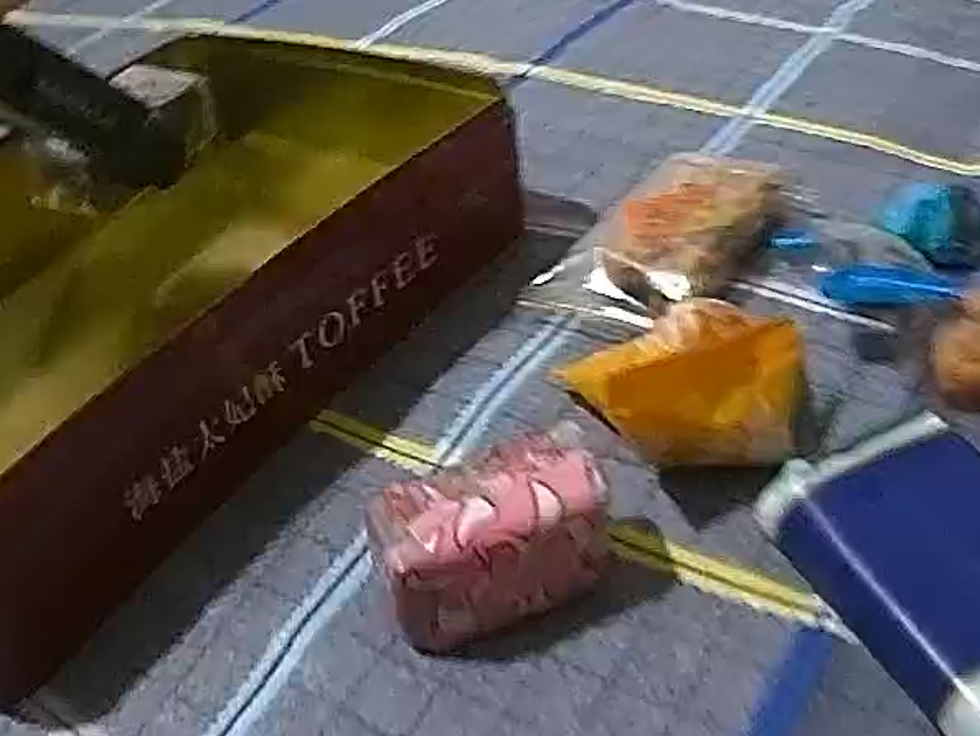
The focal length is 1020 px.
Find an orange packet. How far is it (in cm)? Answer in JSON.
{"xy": [703, 378], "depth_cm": 23.2}
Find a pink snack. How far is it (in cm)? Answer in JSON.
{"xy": [490, 543], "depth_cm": 20.3}
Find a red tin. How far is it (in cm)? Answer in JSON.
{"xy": [226, 362], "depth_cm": 23.6}
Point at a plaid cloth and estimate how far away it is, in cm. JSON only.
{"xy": [951, 63], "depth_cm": 43.7}
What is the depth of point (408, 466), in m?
0.259
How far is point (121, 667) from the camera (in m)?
0.215
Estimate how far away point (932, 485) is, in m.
0.228
